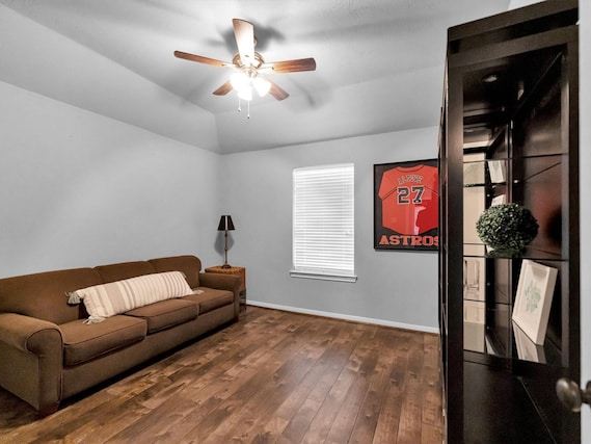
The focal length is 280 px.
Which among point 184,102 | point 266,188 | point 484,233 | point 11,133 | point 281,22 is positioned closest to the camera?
point 484,233

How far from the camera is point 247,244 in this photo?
4.66 metres

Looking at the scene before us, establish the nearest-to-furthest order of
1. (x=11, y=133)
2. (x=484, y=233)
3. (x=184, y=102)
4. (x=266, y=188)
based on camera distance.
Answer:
(x=484, y=233), (x=11, y=133), (x=184, y=102), (x=266, y=188)

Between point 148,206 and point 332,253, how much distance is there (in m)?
2.59

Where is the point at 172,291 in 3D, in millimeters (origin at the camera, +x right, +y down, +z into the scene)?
(-1417, 811, 3308)

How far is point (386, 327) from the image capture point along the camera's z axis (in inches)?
140

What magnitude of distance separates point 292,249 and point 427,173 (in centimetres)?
217

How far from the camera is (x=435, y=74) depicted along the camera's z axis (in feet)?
8.99

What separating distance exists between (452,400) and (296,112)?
3.37 meters

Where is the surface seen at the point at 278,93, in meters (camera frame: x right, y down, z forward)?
(-0.15, -1.20, 2.60)

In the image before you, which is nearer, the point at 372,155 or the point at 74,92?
the point at 74,92

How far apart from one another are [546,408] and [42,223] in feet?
13.1

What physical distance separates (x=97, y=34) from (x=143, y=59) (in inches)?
15.7

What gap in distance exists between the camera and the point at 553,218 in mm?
1097

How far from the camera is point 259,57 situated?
218 cm

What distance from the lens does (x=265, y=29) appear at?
221 centimetres

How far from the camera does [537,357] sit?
1079 mm

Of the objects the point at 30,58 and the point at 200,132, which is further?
the point at 200,132

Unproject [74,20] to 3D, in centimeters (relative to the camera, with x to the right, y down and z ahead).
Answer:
(-167, -153, 219)

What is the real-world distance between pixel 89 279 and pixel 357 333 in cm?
298

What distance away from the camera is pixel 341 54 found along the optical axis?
2532 millimetres

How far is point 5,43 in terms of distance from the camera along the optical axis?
228cm

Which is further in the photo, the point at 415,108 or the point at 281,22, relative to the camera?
the point at 415,108
